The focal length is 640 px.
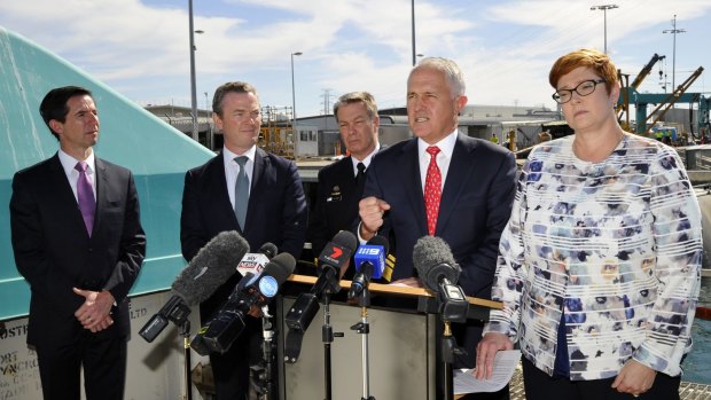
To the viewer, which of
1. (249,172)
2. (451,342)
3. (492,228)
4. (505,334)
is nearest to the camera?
(451,342)

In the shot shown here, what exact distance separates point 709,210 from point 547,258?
1777 centimetres

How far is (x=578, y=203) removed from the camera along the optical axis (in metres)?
2.23

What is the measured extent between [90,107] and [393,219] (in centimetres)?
176

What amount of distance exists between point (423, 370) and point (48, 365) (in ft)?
6.61

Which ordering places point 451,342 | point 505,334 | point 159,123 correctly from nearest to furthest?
point 451,342 → point 505,334 → point 159,123

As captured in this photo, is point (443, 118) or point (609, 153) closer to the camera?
point (609, 153)

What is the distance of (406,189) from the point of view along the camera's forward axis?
3020 mm

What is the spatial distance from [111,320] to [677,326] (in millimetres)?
2652

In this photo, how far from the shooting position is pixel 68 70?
415 centimetres

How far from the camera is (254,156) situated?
363 centimetres

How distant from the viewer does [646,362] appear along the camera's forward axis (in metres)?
2.10

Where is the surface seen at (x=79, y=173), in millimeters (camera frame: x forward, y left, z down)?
(3381, 1451, -139)

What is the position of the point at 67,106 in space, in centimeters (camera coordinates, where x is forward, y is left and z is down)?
(338, 151, -49)

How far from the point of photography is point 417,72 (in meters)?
3.00

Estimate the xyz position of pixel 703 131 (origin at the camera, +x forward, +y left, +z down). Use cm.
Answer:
(5294, -2868, -567)

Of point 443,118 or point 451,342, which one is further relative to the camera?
point 443,118

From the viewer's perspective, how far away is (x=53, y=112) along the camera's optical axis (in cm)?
337

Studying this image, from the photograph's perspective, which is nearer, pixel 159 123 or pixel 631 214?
pixel 631 214

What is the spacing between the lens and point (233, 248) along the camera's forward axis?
2.44 meters

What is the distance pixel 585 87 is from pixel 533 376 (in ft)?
3.53

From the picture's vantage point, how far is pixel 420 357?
2.28 m

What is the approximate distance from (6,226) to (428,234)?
93.5 inches
